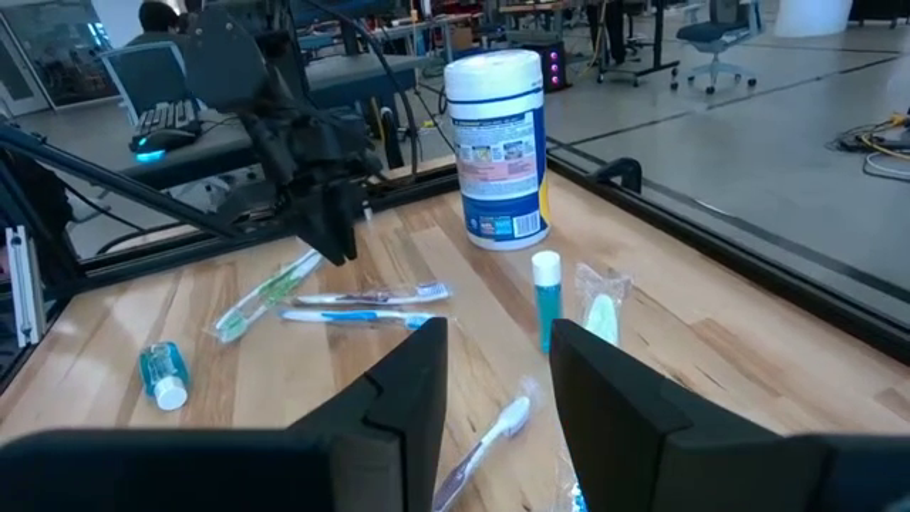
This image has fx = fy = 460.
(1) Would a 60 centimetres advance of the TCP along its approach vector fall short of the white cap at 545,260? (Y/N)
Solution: N
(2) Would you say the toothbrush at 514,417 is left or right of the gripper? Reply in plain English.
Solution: With respect to the fingers, the toothbrush at 514,417 is located on the right.
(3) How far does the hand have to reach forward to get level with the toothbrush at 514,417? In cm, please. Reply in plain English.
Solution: The forward offset of the toothbrush at 514,417 from the gripper's fingertips along the tool axis is 17.8 centimetres.
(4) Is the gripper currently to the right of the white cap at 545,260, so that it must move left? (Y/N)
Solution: N
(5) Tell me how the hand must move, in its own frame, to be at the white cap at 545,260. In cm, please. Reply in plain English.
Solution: The fingertips will meet the white cap at 545,260 after a gripper-frame move of 6.0 centimetres right, 7.5 centimetres down and 24.6 centimetres forward.
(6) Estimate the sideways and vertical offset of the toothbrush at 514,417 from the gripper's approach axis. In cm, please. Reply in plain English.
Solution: The in-plane displacement from the gripper axis to the toothbrush at 514,417 amounts to 3.2 centimetres right and 17.1 centimetres down.
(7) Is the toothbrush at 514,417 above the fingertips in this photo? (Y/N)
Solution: N.
